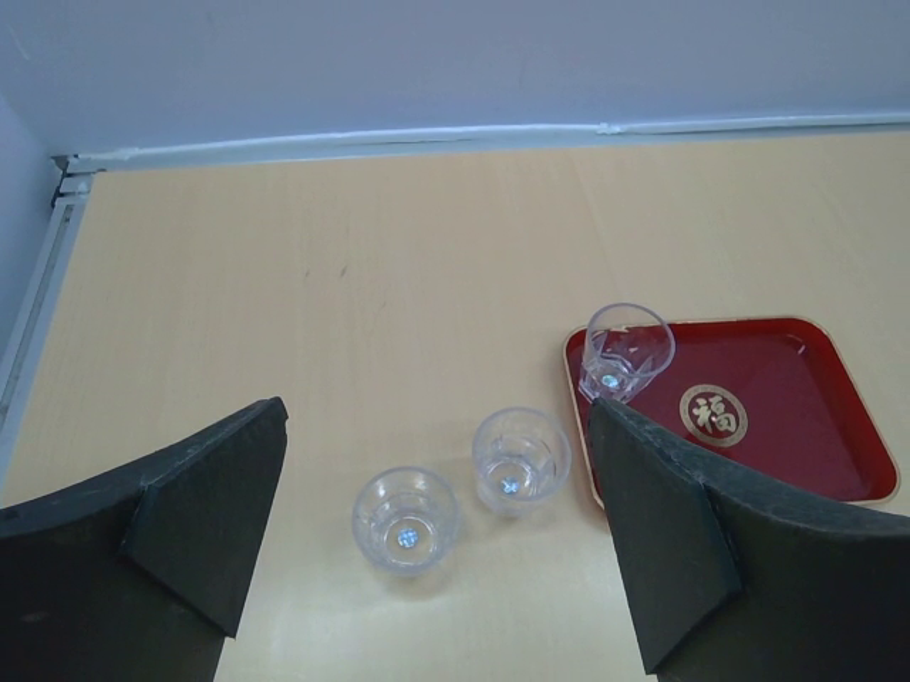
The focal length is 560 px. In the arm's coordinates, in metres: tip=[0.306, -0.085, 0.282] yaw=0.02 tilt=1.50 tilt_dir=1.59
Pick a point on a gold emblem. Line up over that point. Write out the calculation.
Gold emblem: at (713, 412)
Going straight down, the gripper lands at: (434, 602)
Offset right in the picture: about 0.223 m
Offset up in the picture: about 0.143 m
Picture right, in the arm's axes = (cos(yaw), sin(yaw)) = (cos(0.02), sin(0.02)) = (1.000, 0.020)
Picture up, in the arm's axes = (-sin(yaw), cos(yaw)) = (-0.020, 1.000)
Move = offset right * picture right + offset up * picture up = 0.223 * (1.000, 0.020) + 0.143 * (-0.020, 1.000) = (0.220, 0.147) m
Goal = tip + move = (0.306, -0.085) + (0.220, 0.147) = (0.526, 0.062) m
Distance to move = sqrt(0.220^2 + 0.147^2) = 0.265 m
Already lined up (within 0.02 m)? 0.265 >= 0.02, so no
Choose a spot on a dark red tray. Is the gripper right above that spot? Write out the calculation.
Dark red tray: at (759, 391)
Going straight down, the gripper lands at: (434, 602)
Offset right in the picture: about 0.269 m
Offset up in the picture: about 0.164 m
Picture right, in the arm's axes = (cos(yaw), sin(yaw)) = (cos(0.02), sin(0.02)) = (1.000, 0.020)
Picture up, in the arm's axes = (-sin(yaw), cos(yaw)) = (-0.020, 1.000)
Move = offset right * picture right + offset up * picture up = 0.269 * (1.000, 0.020) + 0.164 * (-0.020, 1.000) = (0.266, 0.169) m
Goal = tip + move = (0.306, -0.085) + (0.266, 0.169) = (0.572, 0.084) m
Distance to move = sqrt(0.266^2 + 0.169^2) = 0.315 m
Lined up (within 0.02 m)? 0.315 >= 0.02, so no
